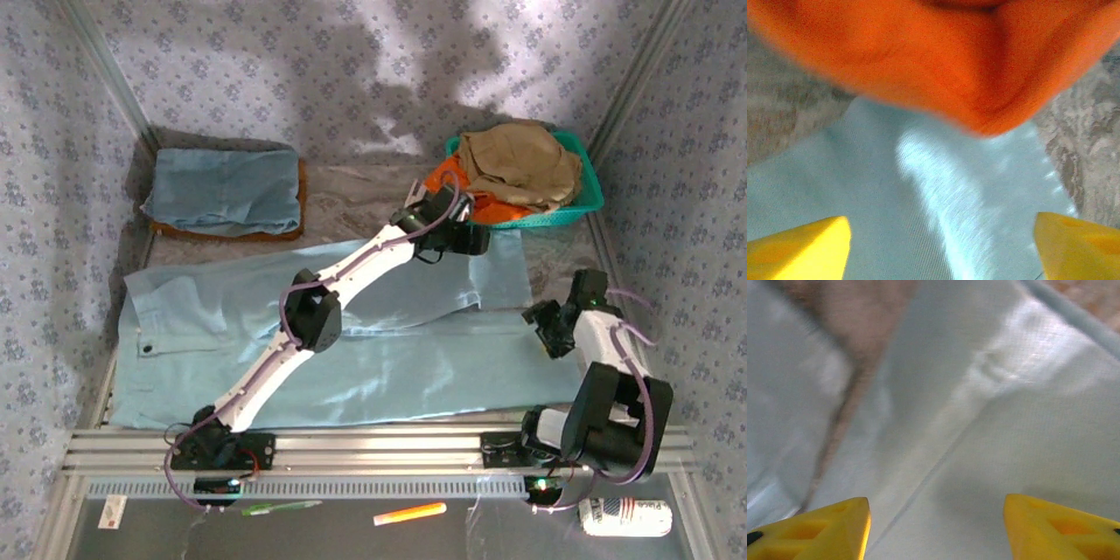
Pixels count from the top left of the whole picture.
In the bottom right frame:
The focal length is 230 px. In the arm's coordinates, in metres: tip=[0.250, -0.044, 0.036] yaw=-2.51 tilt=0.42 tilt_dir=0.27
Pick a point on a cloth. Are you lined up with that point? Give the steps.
Cloth: pixel (997, 455)
Going straight down, the gripper lands at: (955, 477)
Offset right in the image ≈ 0.020 m
Offset up in the image ≈ 0.015 m
Image right, in the arm's axes = (cos(yaw), sin(yaw)) = (cos(-2.51), sin(-2.51)) = (-0.807, -0.590)
Image up, in the arm's axes = (-sin(yaw), cos(yaw)) = (0.590, -0.807)
Move = offset right * image right + offset up * image up = 0.020 * (-0.807, -0.590) + 0.015 * (0.590, -0.807) = (-0.007, -0.024) m
Target = tip + move = (0.250, -0.044) + (-0.007, -0.024) = (0.243, -0.068) m
Length of the move = sqrt((-0.007)^2 + (-0.024)^2) = 0.025 m
Lined up (within 0.02 m)? 0.025 >= 0.02, so no
